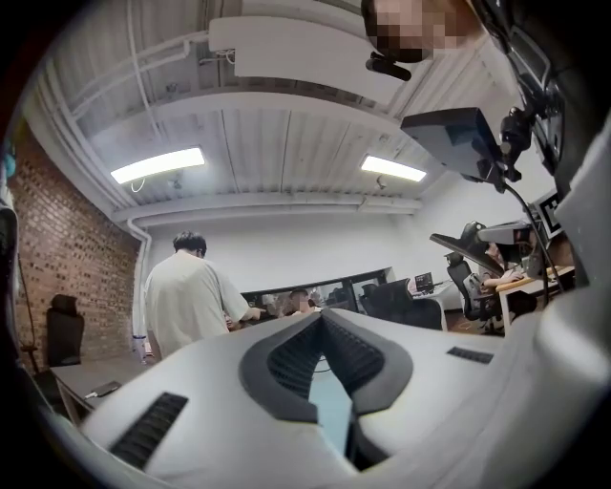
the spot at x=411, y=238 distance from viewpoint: 278 cm
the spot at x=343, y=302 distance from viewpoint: 236 cm
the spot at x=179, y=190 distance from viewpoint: 170 cm
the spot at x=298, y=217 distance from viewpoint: 253 cm
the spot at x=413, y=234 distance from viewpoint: 272 cm
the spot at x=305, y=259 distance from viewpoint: 232 cm
